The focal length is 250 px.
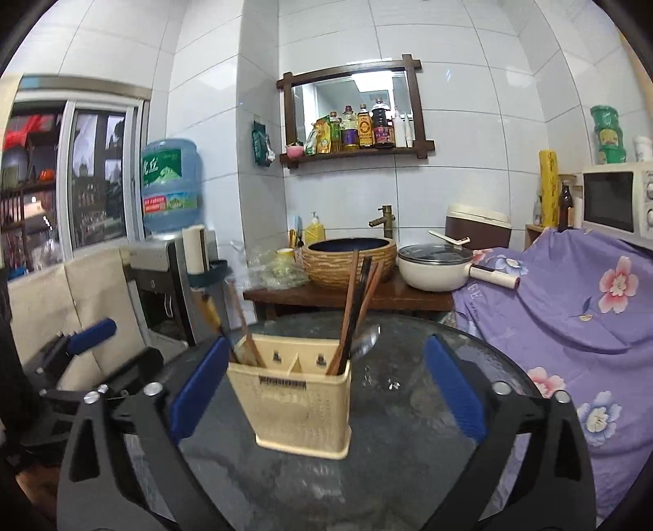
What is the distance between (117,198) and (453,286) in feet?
4.846

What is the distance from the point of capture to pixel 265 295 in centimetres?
96.9

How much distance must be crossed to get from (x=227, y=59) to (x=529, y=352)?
1.623 meters

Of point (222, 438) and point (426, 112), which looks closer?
point (222, 438)

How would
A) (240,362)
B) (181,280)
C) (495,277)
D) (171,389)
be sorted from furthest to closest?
1. (181,280)
2. (495,277)
3. (240,362)
4. (171,389)

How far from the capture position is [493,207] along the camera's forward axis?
1.021 m

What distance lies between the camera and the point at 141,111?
83.8cm

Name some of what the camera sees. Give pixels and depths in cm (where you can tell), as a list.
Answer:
- chopsticks (351,311)
- wooden handles (249,338): 31.3 cm
- purple floral cloth (571,311)

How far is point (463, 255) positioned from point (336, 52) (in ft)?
4.094

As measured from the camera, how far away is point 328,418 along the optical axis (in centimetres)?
24.6

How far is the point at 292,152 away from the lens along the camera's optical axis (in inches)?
45.94

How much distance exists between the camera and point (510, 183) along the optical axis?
0.958 meters

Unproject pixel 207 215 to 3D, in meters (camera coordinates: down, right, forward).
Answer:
(-0.220, -0.534, 1.033)

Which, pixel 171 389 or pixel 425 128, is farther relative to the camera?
pixel 425 128

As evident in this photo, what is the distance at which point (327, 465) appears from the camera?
0.842 feet

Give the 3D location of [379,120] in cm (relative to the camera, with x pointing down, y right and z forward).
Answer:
(-65.5, 24.1, 99.5)

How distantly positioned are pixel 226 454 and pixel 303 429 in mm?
137

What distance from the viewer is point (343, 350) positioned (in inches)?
10.47
